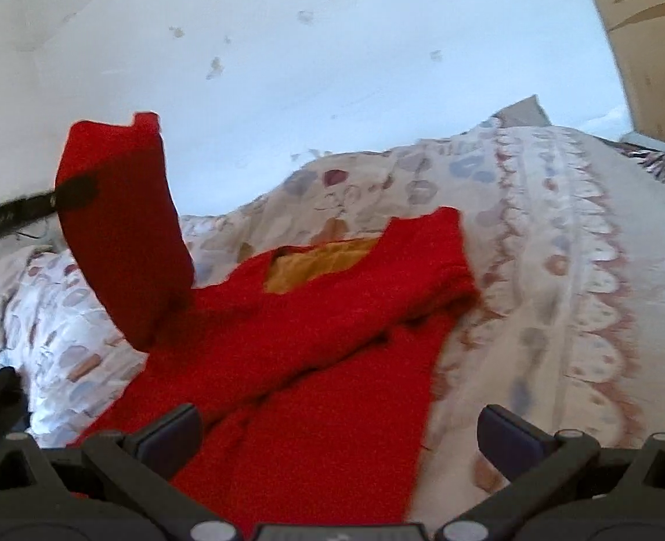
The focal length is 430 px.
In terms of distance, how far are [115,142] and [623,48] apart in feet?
4.683

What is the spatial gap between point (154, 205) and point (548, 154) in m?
0.523

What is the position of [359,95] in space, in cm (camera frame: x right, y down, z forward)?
(9.2, -61.9, 143.0)

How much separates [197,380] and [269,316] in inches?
4.40

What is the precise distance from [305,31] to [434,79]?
1.613 ft

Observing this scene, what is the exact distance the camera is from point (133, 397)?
1.266ft

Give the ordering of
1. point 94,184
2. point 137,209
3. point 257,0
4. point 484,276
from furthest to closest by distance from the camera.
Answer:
point 257,0 → point 484,276 → point 137,209 → point 94,184

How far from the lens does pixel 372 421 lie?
225 millimetres

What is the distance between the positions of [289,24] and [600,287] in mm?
1482

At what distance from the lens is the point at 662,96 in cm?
86.3

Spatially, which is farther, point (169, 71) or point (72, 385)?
point (169, 71)

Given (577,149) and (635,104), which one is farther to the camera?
(635,104)

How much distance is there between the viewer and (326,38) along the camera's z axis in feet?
4.517

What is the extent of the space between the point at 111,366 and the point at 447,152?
63.7 cm

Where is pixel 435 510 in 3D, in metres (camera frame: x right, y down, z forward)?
(0.045, 0.104, 0.163)

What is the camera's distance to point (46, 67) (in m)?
1.702

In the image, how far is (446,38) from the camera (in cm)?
126.8

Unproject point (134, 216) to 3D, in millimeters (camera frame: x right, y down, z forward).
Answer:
(-162, -46, 325)

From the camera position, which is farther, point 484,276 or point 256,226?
point 256,226

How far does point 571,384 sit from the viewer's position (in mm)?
202

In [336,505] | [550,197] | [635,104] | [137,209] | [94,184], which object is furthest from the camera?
[635,104]

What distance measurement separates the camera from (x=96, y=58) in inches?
63.90

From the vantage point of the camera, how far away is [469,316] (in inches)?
13.29
